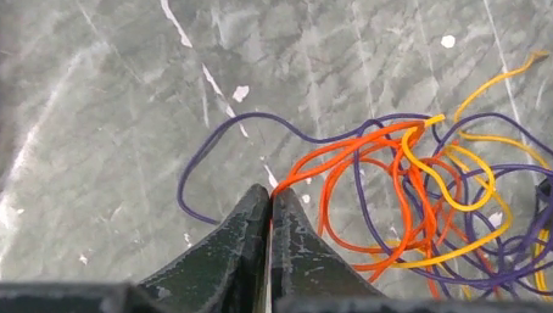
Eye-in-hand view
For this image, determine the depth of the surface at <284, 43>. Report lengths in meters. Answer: About 0.263 m.
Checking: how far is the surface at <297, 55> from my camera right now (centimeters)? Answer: Approximately 26.3 cm.
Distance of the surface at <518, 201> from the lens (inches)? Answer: That's 10.4 in.
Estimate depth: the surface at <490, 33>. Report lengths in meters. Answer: Somewhere near 0.274 m.
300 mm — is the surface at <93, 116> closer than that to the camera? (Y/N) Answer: Y
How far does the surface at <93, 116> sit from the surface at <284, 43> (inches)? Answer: Roughly 3.9 in.
